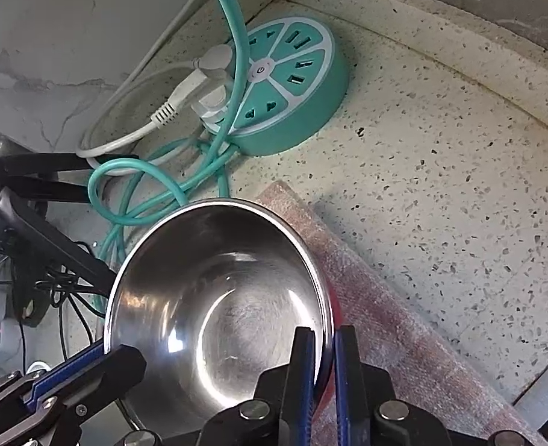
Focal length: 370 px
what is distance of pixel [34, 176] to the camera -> 239mm
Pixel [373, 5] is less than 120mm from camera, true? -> no
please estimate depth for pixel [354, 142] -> 235mm
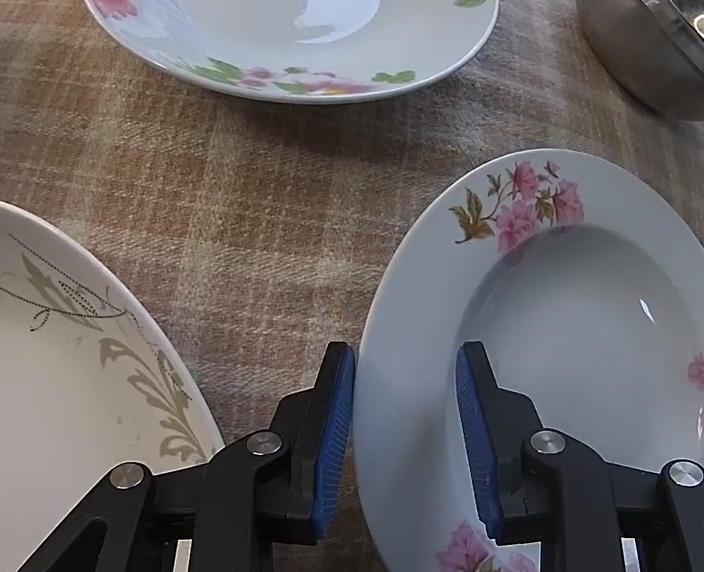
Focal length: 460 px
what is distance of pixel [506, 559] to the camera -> 125mm
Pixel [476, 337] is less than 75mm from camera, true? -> no
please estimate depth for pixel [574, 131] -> 199mm
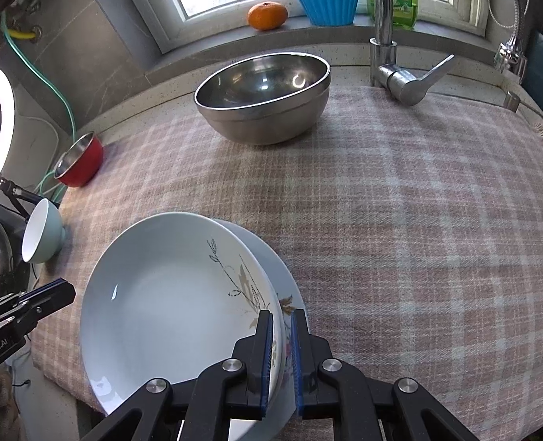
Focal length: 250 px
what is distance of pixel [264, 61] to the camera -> 265mm
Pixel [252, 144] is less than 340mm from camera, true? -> yes
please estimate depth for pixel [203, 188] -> 257mm
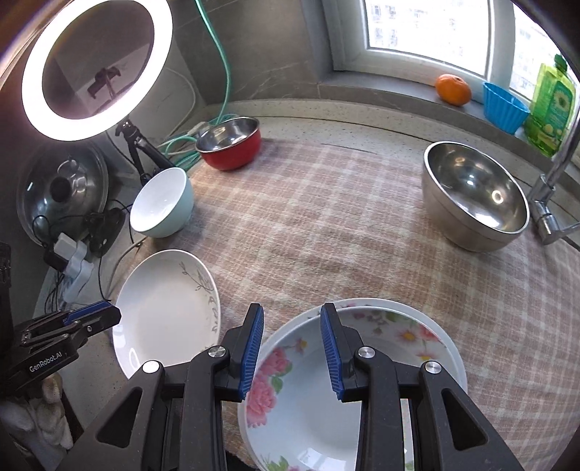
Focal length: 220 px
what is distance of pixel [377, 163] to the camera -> 295mm
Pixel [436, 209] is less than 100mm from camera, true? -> no
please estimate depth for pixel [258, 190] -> 309mm
